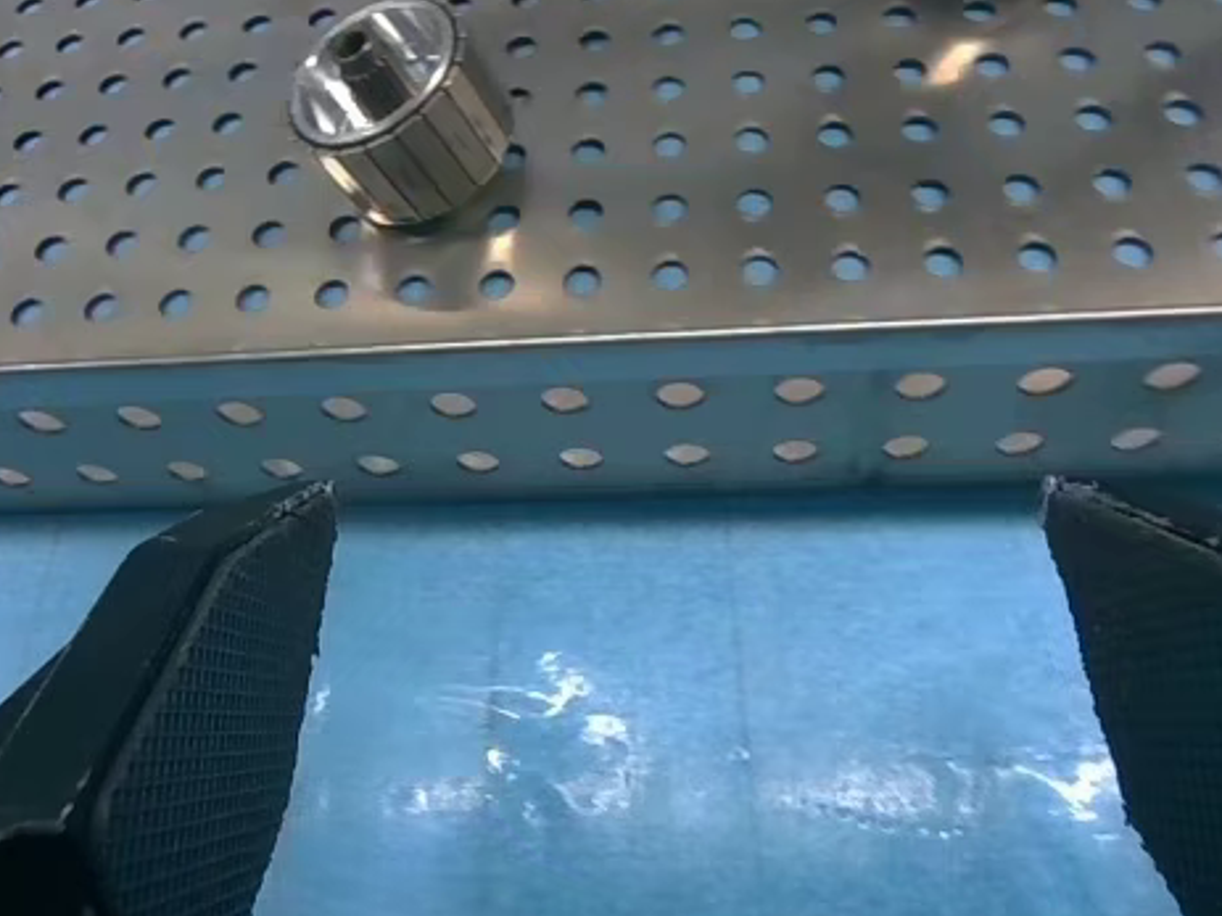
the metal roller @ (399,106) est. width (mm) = 32
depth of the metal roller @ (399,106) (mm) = 178
